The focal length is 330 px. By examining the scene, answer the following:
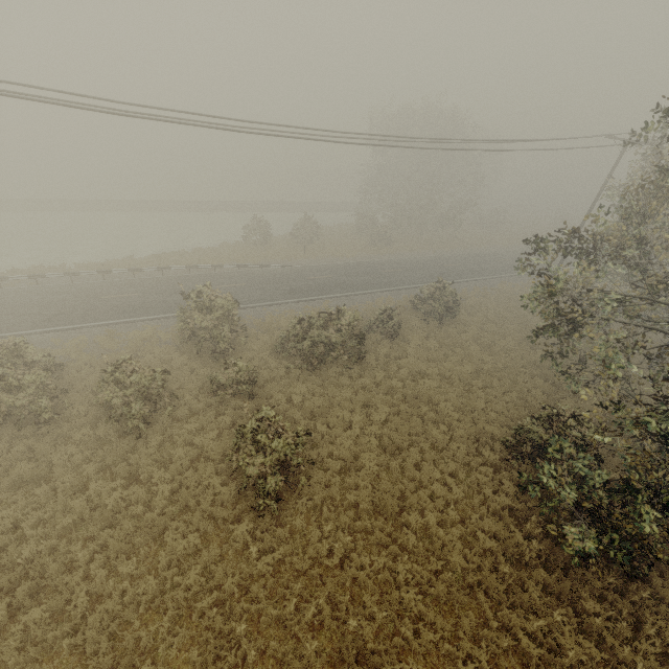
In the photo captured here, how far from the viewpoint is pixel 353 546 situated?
32.3 feet

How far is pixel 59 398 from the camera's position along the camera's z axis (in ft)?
46.6

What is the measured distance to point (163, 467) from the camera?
475 inches

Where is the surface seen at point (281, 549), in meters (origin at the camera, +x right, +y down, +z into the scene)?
(-1.49, 6.07, 9.45)

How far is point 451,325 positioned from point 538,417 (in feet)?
35.8

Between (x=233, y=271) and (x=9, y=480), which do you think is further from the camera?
(x=233, y=271)

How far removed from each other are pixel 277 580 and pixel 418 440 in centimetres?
724

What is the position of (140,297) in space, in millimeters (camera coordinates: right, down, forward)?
(-13269, -2539, 22891)

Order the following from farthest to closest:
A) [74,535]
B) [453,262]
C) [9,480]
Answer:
[453,262] > [9,480] > [74,535]

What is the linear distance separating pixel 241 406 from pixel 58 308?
1516 centimetres

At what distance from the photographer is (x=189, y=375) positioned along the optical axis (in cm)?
1655

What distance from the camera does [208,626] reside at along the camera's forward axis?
26.8 ft

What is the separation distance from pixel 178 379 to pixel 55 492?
20.3 ft

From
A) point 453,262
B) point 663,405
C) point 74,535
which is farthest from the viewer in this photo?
point 453,262

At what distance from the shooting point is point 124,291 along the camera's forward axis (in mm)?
23594

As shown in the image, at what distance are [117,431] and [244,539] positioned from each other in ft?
23.3

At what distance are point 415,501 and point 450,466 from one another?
207 centimetres

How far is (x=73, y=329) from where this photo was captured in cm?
1917

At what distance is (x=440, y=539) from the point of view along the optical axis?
10.4 metres

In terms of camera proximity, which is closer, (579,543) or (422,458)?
(579,543)

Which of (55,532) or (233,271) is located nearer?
(55,532)

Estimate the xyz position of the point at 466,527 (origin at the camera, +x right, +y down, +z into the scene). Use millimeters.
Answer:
(4302, 6275, 10883)
